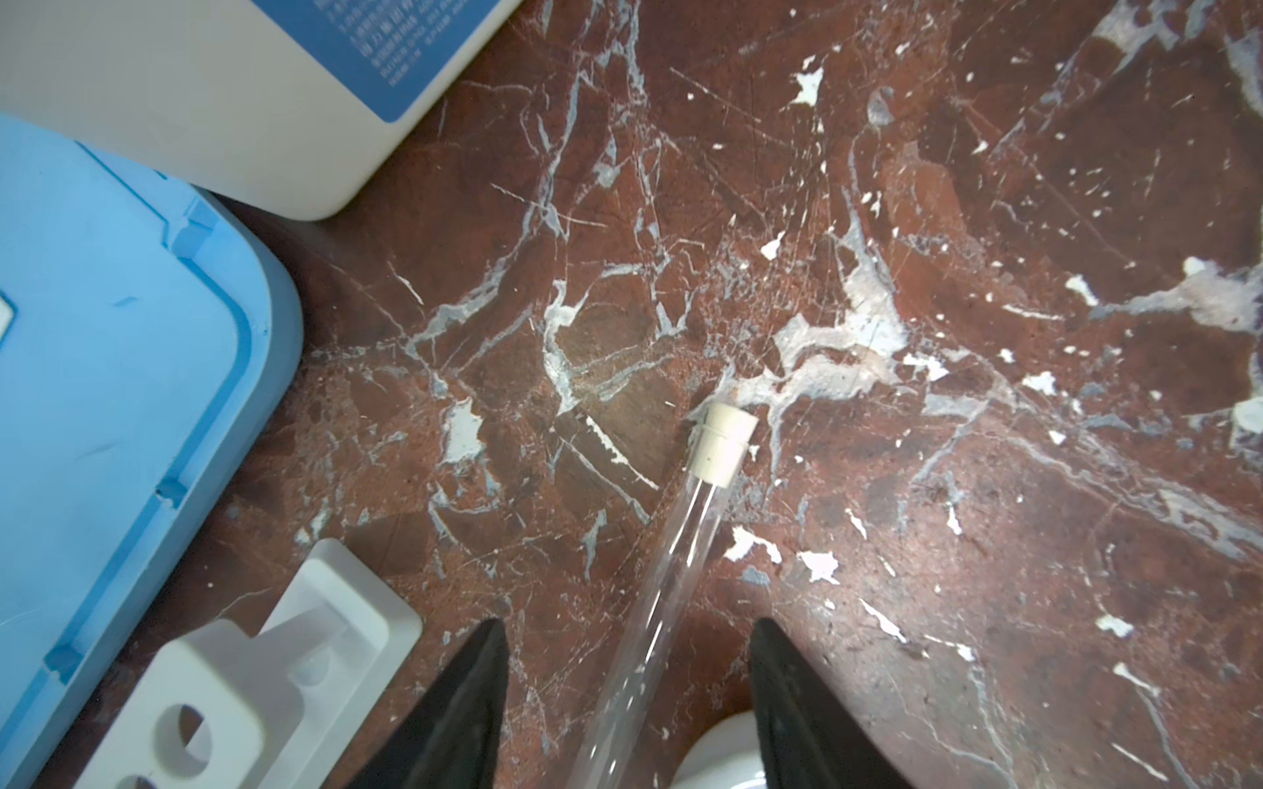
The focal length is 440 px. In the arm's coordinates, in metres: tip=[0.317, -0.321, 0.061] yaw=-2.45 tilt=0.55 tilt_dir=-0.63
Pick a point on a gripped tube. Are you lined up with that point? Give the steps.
Gripped tube: pixel (694, 513)
Going straight down, the gripper lands at: (648, 570)
Offset right in the image ≈ 0.015 m
Offset up in the image ≈ 0.017 m
Image right, in the arm's axes = (cos(yaw), sin(yaw)) = (cos(-2.45), sin(-2.45)) = (-0.770, -0.638)
Image up, in the arm's axes = (-sin(yaw), cos(yaw)) = (0.638, -0.770)
Move = offset right × image right + offset up × image up = 0.015 × (-0.770, -0.638) + 0.017 × (0.638, -0.770) = (-0.001, -0.023) m
Goal = tip + move = (0.317, -0.321) + (-0.001, -0.023) = (0.316, -0.344) m
Length of the move = √((-0.001)² + (-0.023)²) = 0.023 m
Lined up (within 0.02 m)? 0.023 ≥ 0.02, so no
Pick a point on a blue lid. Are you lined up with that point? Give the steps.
Blue lid: pixel (151, 343)
Going straight down, the gripper lands at: (648, 570)
Offset right in the image ≈ -0.185 m
Offset up in the image ≈ 0.074 m
Image right, in the arm's axes = (cos(yaw), sin(yaw)) = (cos(-2.45), sin(-2.45)) = (-0.770, -0.638)
Image up, in the arm's axes = (-sin(yaw), cos(yaw)) = (0.638, -0.770)
Move = offset right × image right + offset up × image up = -0.185 × (-0.770, -0.638) + 0.074 × (0.638, -0.770) = (0.190, 0.061) m
Goal = tip + move = (0.317, -0.321) + (0.190, 0.061) = (0.507, -0.260) m
Length of the move = √(0.190² + 0.061²) = 0.200 m
Lined up (within 0.02 m)? 0.200 ≥ 0.02, so no
